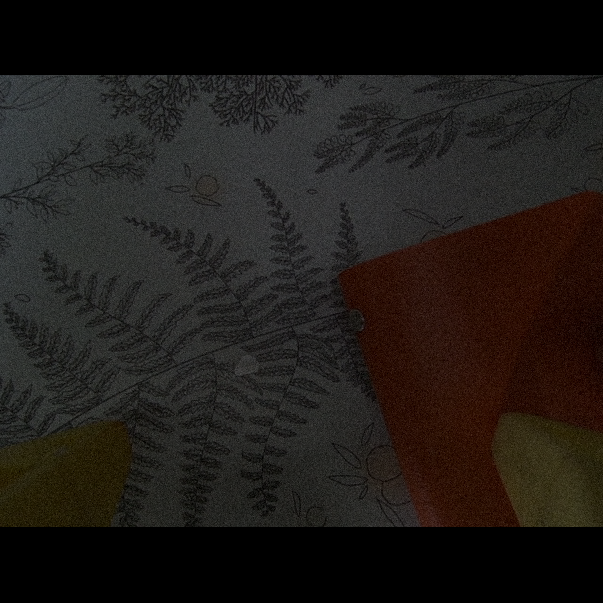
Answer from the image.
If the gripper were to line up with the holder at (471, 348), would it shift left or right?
Right!
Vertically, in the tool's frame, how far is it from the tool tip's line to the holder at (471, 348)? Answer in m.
0.021 meters up relative to the gripper axis.
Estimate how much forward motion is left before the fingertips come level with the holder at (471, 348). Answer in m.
About 0.009 meters.
